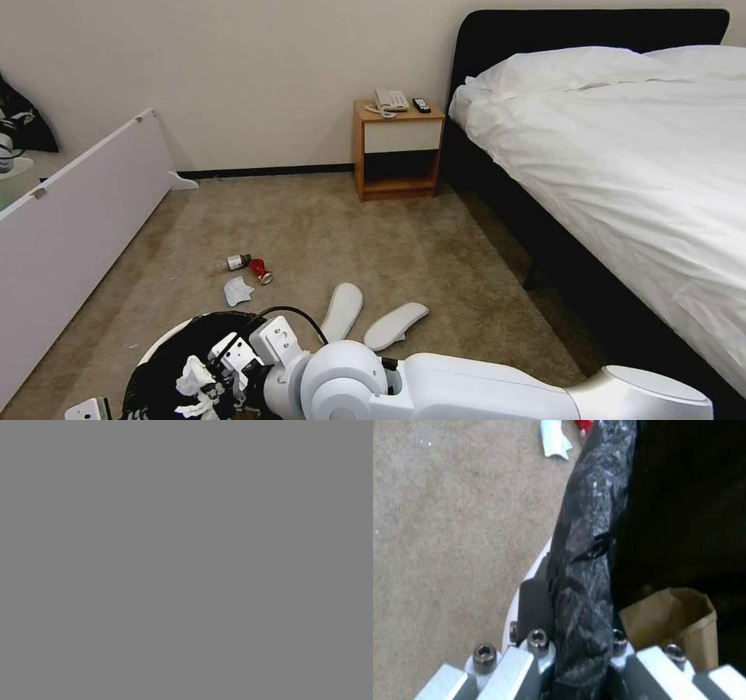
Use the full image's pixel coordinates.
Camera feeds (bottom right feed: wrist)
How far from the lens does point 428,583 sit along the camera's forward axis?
46.3 centimetres

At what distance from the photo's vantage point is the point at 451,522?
0.534 metres

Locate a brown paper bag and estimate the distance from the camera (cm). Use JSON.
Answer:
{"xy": [672, 619], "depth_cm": 26.2}

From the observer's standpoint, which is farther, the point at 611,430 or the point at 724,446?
the point at 724,446

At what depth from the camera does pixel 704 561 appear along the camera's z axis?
9.52 inches

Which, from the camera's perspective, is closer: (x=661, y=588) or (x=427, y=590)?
(x=661, y=588)

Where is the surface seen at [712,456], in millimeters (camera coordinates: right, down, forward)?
(106, -54, 198)

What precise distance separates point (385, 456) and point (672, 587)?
592 mm

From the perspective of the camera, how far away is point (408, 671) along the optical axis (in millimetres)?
392

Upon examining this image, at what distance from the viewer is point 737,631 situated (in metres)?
0.242

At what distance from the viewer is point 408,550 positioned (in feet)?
1.563

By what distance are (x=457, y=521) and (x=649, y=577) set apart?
16.12 inches

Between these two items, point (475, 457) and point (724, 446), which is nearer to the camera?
point (724, 446)

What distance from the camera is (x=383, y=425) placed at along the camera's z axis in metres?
0.582

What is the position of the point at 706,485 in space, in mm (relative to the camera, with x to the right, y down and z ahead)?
(109, -41, 211)

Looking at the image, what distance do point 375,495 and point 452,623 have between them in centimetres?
26.1

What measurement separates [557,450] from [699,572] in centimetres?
53.7

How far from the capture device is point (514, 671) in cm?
8.0
